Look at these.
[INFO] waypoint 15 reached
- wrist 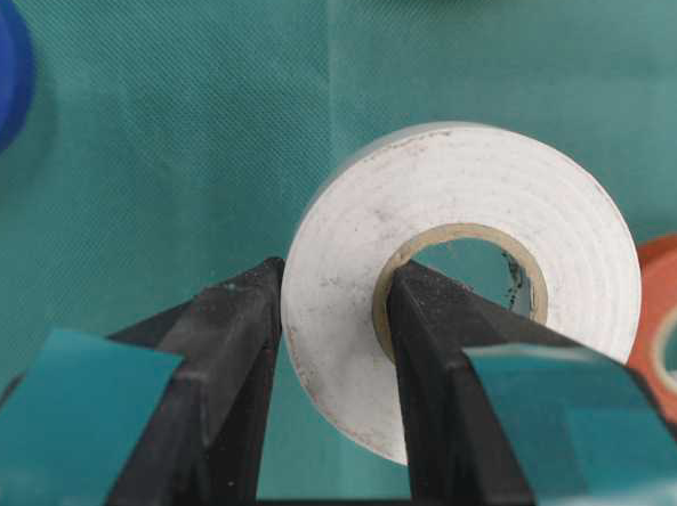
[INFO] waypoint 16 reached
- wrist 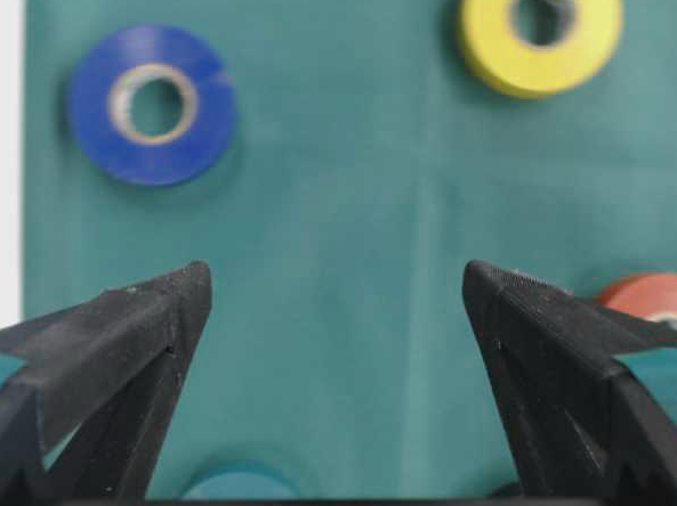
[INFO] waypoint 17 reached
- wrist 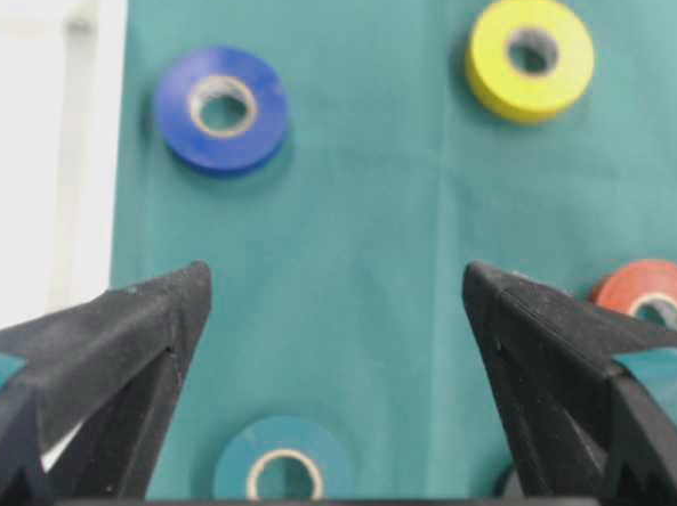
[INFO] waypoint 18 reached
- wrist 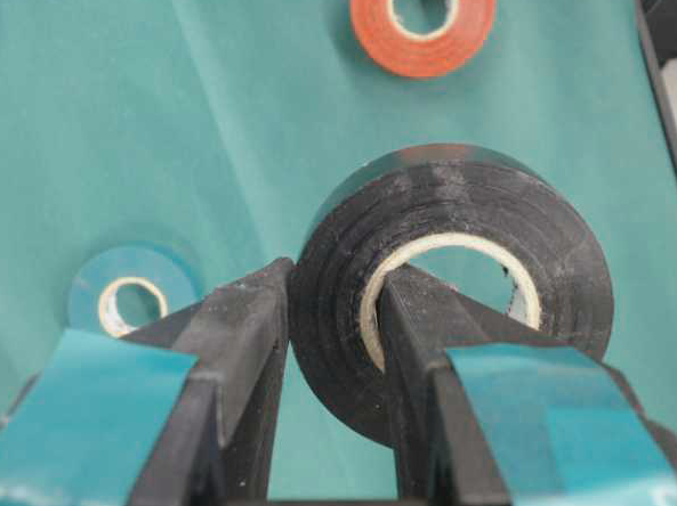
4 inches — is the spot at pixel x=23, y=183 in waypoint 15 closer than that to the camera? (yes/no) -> no
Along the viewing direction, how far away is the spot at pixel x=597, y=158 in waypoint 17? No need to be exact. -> approx. 18 inches
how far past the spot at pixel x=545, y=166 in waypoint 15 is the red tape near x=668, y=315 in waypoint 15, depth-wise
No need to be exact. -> approx. 4 inches
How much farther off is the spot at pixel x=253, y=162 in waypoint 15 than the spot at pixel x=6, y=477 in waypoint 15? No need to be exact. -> approx. 6 inches
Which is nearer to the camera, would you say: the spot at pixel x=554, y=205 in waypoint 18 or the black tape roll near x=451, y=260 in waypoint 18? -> the spot at pixel x=554, y=205 in waypoint 18
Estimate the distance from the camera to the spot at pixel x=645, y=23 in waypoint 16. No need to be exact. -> approx. 15 inches
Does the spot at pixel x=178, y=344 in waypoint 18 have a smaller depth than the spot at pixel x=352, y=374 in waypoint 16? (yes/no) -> yes
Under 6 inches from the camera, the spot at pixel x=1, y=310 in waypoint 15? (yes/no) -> no
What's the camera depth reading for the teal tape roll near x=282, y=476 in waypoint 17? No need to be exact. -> approx. 15 inches
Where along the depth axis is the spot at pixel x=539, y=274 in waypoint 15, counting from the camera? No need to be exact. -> approx. 6 inches
